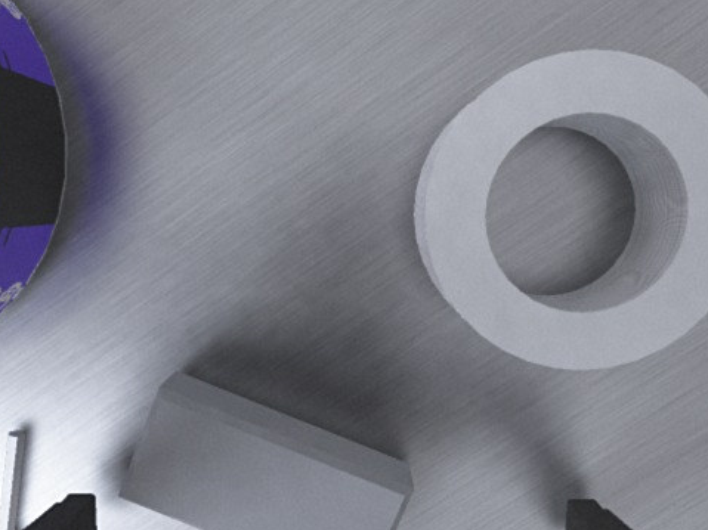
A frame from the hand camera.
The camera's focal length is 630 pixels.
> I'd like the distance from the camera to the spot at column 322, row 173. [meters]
~0.121 meters.
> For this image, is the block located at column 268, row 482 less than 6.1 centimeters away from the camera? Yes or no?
No.
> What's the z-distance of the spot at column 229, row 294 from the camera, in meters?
~0.124 meters.
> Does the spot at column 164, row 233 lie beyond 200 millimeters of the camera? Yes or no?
No.
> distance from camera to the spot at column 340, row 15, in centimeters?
~11.9 centimeters.
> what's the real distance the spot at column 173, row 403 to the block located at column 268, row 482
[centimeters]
~2.2 centimeters.
